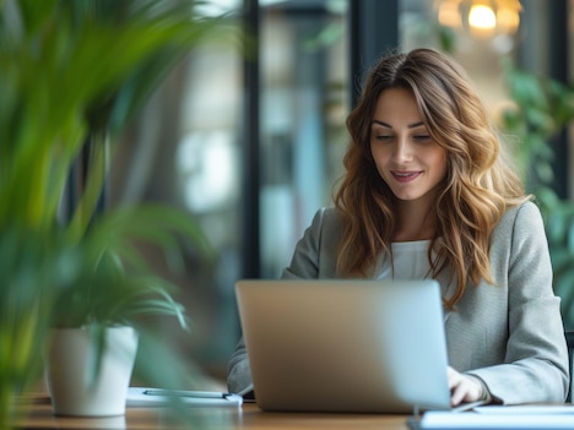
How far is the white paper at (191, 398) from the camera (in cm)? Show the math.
Edges: (126, 396), (241, 398)
Physical size parallel to the image plane ≈ 22.5 cm
Size in the image = √((241 - 126)² + (398 - 396)²) = 115 px
Focal length ≈ 1210 px
Distance from the camera = focal length × physical size / size in the image = 1210 × 22.5 / 115 = 236.7 cm
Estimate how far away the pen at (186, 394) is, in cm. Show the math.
Edges: (142, 391), (229, 395)
Physical size parallel to the image plane ≈ 17.2 cm
Size in the image = √((229 - 142)² + (395 - 391)²) = 87 px
Distance from the camera = focal length × physical size / size in the image = 1210 × 17.2 / 87 = 239.2 cm
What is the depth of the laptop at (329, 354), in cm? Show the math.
Edges: (243, 344), (445, 344)
Physical size parallel to the image plane ≈ 35.5 cm
Size in the image = 445 - 243 = 202 px
Distance from the camera = focal length × physical size / size in the image = 1210 × 35.5 / 202 = 212.6 cm
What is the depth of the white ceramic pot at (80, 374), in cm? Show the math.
Edges: (45, 368), (133, 367)
Physical size parallel to the image plane ≈ 15.0 cm
Size in the image = √((133 - 45)² + (368 - 367)²) = 88 px
Distance from the camera = focal length × physical size / size in the image = 1210 × 15.0 / 88 = 206.2 cm
